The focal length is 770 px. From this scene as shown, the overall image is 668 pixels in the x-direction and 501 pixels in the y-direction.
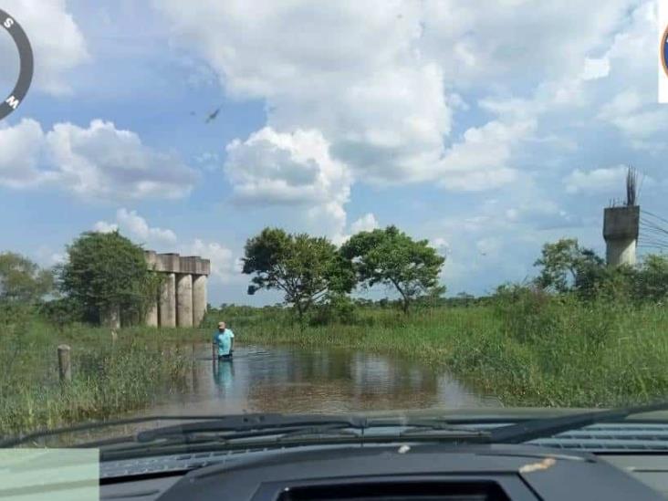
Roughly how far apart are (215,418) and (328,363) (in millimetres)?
18917

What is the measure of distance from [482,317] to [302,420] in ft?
68.9

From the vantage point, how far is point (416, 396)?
548 inches

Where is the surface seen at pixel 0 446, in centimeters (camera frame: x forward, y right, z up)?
(303, -132, -77)

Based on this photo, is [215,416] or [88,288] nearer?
[215,416]

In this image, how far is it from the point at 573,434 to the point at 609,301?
13163mm

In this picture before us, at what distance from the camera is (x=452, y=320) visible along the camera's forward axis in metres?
27.4

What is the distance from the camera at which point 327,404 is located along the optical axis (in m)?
13.2

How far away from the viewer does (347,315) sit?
3778 centimetres

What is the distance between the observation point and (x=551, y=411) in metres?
3.68

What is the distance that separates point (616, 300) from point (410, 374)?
5.08 m

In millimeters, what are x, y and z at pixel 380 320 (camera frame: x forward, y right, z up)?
(35906, 2156, -3287)

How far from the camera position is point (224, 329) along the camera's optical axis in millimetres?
20812

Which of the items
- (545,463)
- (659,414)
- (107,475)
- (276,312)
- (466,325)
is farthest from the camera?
(276,312)

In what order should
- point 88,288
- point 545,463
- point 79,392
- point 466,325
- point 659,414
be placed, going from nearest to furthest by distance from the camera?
point 545,463, point 659,414, point 79,392, point 466,325, point 88,288

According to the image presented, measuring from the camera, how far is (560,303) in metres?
16.4

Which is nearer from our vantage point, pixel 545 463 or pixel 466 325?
pixel 545 463

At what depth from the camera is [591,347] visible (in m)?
12.4

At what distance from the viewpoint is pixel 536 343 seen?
14.8m

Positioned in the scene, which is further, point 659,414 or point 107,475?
point 659,414

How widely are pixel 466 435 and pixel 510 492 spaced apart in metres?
0.86

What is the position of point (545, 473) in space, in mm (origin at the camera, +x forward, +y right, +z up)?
(1724, 474, -500)

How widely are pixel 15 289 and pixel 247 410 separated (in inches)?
355
